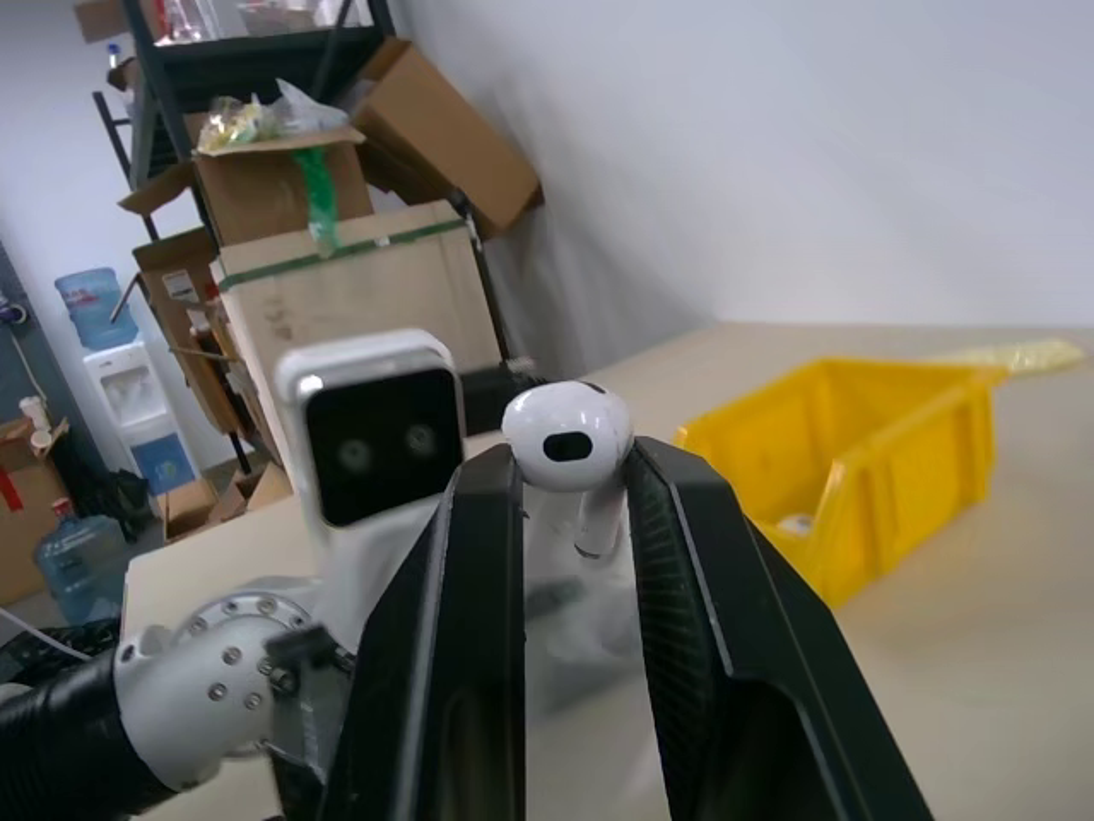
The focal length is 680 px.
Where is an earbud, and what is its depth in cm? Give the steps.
Pixel: (564, 438)
Edges: (537, 487), (632, 443)
Size in the image = √((632 - 537)² + (487 - 443)²) = 105 px
True size ≈ 1.5 cm
Depth = focal length × true size / size in the image = 680 × 1.5 / 105 = 9.7 cm
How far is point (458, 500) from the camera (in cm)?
7.6
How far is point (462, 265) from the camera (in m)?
1.035
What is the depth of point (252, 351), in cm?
92.1
